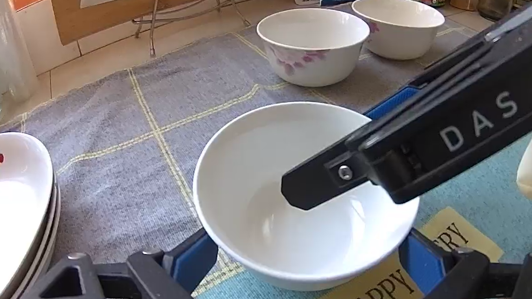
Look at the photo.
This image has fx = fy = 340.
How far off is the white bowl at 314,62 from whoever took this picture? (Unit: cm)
about 29.6 cm

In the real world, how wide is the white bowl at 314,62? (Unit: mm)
about 88 mm

